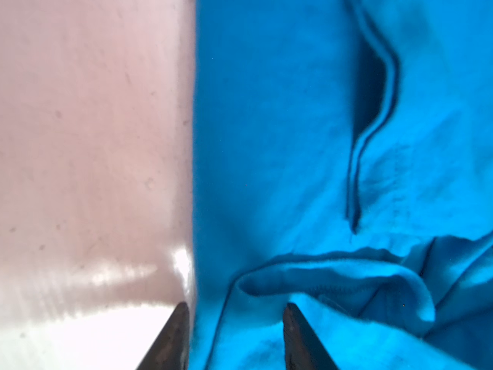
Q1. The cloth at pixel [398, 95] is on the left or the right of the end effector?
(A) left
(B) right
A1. B

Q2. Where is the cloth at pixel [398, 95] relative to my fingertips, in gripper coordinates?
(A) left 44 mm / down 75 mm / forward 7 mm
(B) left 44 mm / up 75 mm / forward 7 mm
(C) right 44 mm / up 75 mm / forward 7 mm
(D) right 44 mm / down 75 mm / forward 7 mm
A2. C

